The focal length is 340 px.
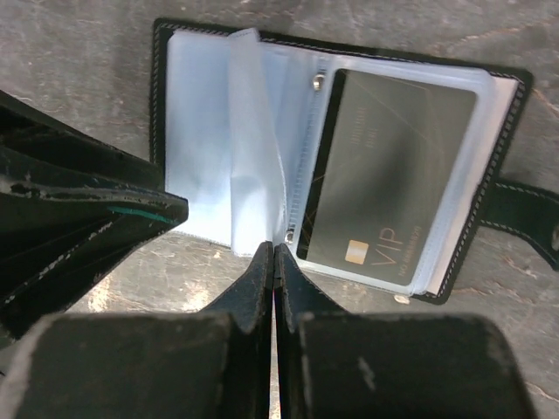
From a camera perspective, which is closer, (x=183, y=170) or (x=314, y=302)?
(x=314, y=302)

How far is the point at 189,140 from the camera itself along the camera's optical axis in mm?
163

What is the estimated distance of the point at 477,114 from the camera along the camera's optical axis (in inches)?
5.00

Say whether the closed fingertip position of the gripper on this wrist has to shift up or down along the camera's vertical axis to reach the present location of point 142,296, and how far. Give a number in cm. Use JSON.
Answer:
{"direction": "down", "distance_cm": 3.6}

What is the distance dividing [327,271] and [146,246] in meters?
0.108

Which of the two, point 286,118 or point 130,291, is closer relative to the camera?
point 286,118

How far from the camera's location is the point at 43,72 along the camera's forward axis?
7.18 inches

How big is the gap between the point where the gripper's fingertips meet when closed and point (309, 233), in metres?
0.021

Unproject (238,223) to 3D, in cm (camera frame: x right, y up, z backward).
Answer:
(-1.9, -0.6, -16.5)

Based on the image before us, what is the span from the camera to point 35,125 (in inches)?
4.56

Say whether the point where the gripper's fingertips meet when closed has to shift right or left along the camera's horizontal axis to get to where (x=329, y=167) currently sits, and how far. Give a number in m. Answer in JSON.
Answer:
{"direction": "right", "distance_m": 0.024}

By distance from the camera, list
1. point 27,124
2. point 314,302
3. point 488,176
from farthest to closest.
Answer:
point 488,176 > point 27,124 > point 314,302

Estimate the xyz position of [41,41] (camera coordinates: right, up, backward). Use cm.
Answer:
(-12.3, 8.8, -17.7)

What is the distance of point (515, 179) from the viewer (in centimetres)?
13.9

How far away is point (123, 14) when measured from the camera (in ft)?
0.527

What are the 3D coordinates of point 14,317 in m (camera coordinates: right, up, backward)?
(-0.089, -0.036, -0.114)

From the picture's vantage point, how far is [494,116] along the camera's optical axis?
127mm

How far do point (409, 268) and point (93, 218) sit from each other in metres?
0.130

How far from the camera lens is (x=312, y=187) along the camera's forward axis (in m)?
0.153

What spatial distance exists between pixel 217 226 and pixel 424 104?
11.0 centimetres

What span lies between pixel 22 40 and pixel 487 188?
239 mm

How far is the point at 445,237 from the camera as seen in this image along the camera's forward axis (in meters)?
0.144

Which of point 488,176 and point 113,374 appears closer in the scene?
point 113,374

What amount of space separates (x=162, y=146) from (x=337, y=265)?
0.105m

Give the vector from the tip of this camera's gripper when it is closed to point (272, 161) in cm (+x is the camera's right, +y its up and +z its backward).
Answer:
(0.0, 3.9, -0.2)

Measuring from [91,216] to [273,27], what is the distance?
0.347ft

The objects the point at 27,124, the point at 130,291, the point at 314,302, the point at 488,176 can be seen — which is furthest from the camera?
the point at 130,291
